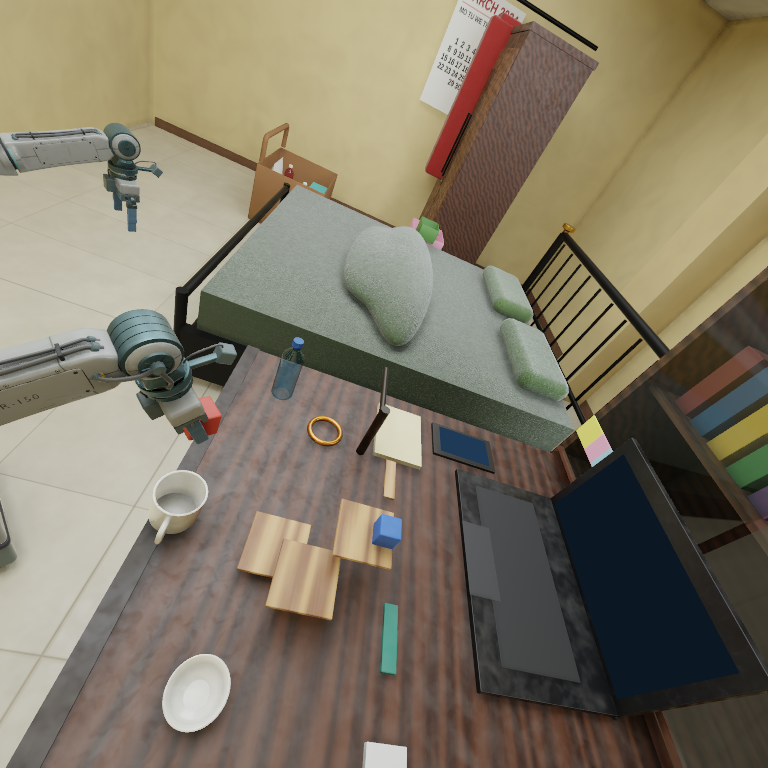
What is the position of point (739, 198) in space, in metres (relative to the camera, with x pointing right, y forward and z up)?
(2.325, 2.471, 1.213)

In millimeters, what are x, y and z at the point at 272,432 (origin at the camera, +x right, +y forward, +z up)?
(-317, 1074, -138)

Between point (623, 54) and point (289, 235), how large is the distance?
3877 mm

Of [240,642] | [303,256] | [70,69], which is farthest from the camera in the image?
[70,69]

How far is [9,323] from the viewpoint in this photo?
1.847 metres

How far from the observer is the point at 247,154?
4.389 metres

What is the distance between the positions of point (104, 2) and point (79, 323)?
311.7 cm

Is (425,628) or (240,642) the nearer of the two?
(240,642)

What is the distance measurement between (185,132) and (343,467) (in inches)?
193.15

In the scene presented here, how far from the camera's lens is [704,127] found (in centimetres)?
330.7

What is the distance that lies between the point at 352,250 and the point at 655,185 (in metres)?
3.249

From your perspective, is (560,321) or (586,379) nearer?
(586,379)

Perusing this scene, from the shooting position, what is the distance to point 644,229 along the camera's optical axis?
11.720 feet

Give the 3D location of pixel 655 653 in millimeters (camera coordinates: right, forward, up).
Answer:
(613, 853, -608)

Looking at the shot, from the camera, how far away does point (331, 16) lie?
3.590 metres

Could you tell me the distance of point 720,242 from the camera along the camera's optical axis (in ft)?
8.364

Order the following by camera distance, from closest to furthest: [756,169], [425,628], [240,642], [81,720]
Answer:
[81,720] < [240,642] < [425,628] < [756,169]

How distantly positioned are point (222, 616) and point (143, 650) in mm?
130

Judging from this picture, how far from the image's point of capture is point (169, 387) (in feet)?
1.635

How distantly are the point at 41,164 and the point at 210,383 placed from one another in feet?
4.180

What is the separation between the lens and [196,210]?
10.853ft

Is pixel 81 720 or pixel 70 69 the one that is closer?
pixel 81 720

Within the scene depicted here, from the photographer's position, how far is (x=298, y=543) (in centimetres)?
79.9
